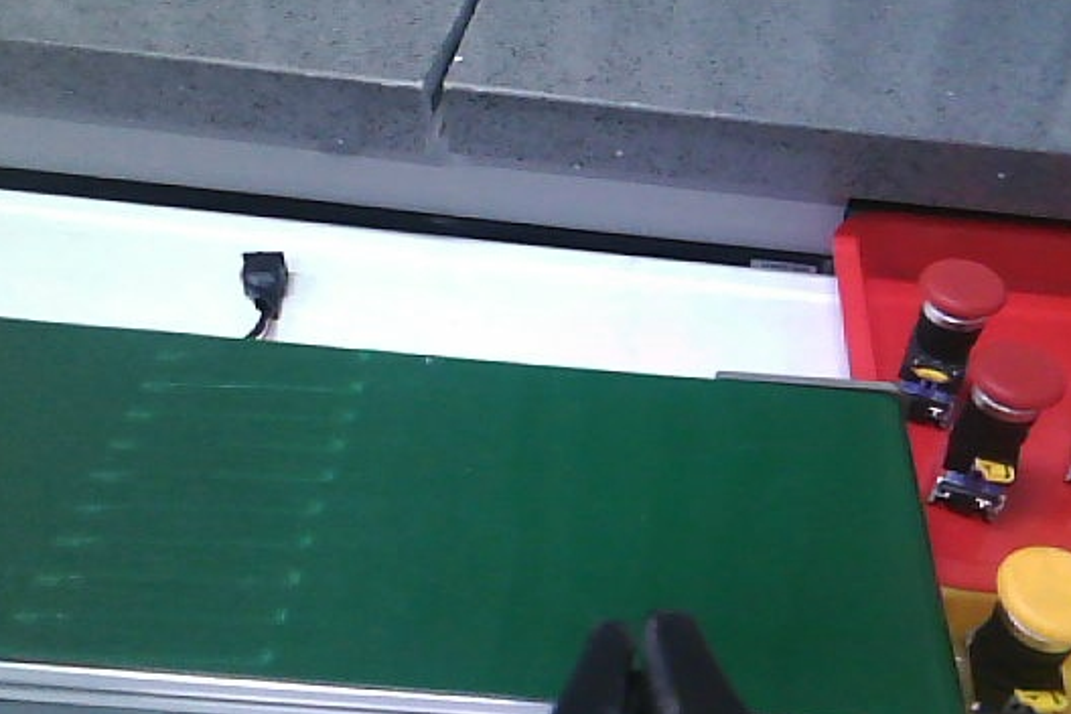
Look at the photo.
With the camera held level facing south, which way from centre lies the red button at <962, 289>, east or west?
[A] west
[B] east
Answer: [A] west
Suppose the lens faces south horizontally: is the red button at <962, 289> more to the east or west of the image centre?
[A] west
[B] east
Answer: [A] west
